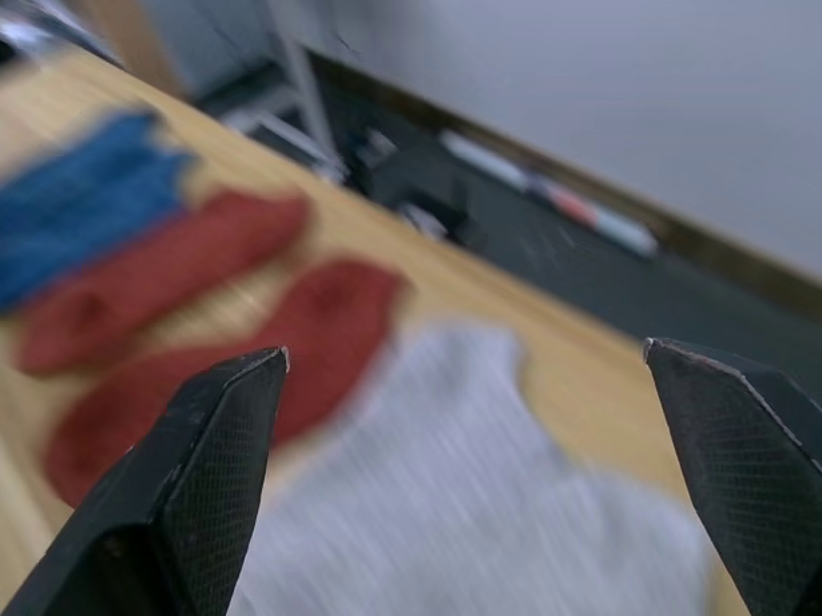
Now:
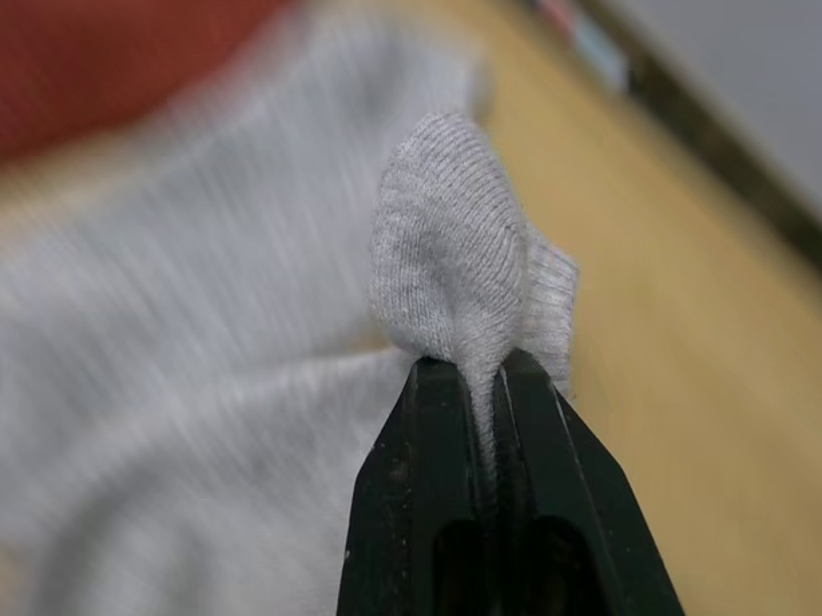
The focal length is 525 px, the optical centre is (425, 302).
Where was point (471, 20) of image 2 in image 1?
[475, 261]
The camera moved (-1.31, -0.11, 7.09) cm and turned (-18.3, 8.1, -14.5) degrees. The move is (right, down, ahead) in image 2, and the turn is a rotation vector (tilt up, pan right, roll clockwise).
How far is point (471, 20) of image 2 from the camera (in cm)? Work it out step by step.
In image 1: (475, 261)
Lens distortion: small
With the camera's turn undone = (475, 261) rotated by (18.3, -8.1, 14.5) degrees = (433, 90)
Shift in y = 90 - 20 = 70 px
Pixels from centre = 90 - 302 = -212 px
Depth = (focal length * move down - pixels from centre * move ahead) / shift = (525 * (-0.11) - (-212) * 7.09) / 70 = (-57.75 - (-1503.08)) / 70 = 1445.33 / 70 = 20.6 cm
